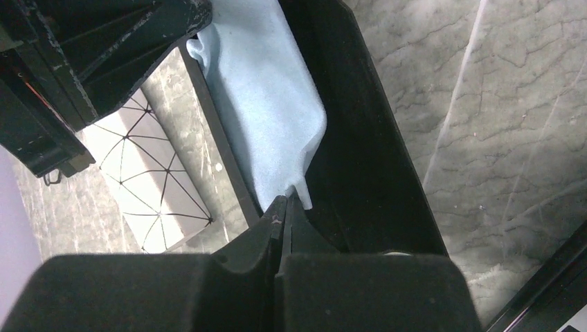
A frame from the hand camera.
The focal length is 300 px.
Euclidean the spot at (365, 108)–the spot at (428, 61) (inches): 1.3
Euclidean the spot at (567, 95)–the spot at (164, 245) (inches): 9.3
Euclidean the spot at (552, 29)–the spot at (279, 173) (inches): 4.9
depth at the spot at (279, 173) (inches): 6.2
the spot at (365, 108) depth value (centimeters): 14.6
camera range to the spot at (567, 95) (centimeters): 11.0
